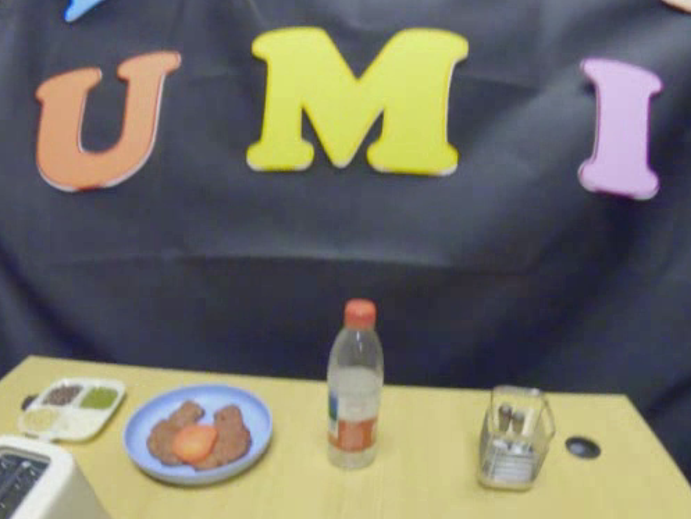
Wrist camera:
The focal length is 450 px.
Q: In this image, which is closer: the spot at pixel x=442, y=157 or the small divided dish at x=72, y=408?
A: the small divided dish at x=72, y=408
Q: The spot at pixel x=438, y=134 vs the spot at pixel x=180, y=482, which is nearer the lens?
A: the spot at pixel x=180, y=482
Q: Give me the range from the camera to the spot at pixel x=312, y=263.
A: 788 mm
